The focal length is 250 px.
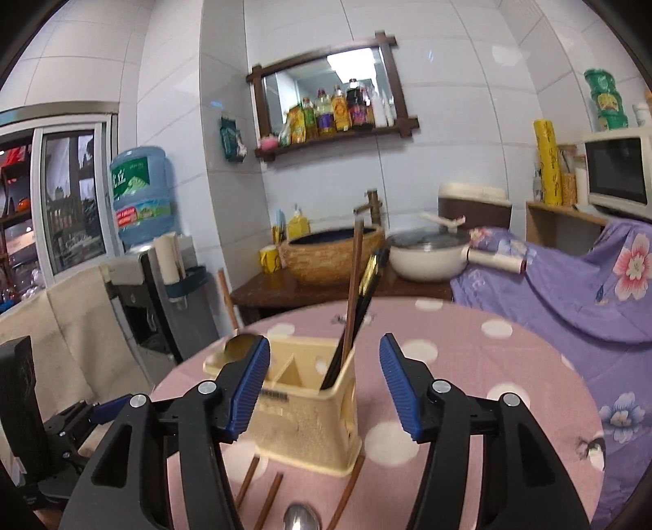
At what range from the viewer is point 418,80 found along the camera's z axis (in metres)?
0.821

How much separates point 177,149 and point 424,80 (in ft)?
3.706

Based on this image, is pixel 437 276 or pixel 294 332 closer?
pixel 294 332

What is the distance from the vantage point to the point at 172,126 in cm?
79.3

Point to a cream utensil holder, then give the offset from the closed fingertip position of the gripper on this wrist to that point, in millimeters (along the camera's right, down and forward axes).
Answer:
(310,412), offset (-14, 75, 52)

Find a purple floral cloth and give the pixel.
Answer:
(571, 285)

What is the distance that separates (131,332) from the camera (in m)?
0.876

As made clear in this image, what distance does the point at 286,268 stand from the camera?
1136mm

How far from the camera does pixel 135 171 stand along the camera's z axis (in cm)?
67.5

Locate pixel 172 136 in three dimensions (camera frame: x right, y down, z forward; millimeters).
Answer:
(-659, -594, 810)

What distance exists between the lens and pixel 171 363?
2.690 ft

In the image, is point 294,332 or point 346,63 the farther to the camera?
point 346,63

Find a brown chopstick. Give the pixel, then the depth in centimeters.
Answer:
(353, 294), 21.1 centimeters

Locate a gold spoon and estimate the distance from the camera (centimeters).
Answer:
[238,347], 24.7 centimeters

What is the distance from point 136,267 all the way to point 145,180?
1.075 ft

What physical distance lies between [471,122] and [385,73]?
17.42 inches

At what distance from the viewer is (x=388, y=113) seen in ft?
2.860

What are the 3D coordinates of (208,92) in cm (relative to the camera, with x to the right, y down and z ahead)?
(-49.3, -76.4, 75.9)

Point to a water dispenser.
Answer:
[139, 192]

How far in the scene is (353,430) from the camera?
0.238m

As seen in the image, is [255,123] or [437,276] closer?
[437,276]

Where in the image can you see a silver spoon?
(300,518)

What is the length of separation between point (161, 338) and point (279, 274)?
58.7 cm
